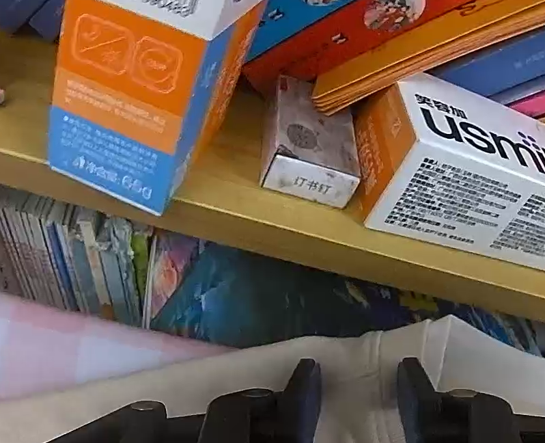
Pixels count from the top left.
Question: The wooden shelf at [292, 215]: how much farther than the spot at [19, 433]?
Answer: 0.042 metres

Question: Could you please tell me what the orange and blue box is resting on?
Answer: A wooden shelf

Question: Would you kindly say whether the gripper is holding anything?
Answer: The dark gripper tips at the bottom don't appear to be holding any of the boxes or books, though pale fabric is right by them.

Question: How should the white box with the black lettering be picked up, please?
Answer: Gently by its sides, without crushing it

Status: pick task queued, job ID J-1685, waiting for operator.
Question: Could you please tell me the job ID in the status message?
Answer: J-1685

Question: Determine the distance from the spot at [177, 360] to the wooden shelf at [292, 215].
Answer: 0.059 metres

